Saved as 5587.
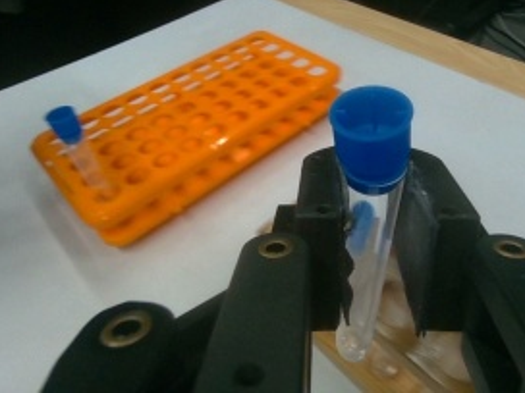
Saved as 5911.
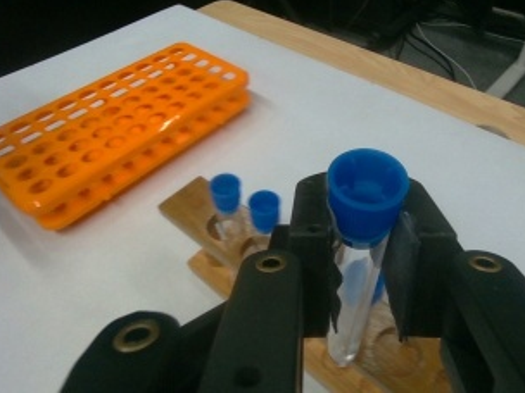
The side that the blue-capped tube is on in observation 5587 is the left.
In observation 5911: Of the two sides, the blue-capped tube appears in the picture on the right.
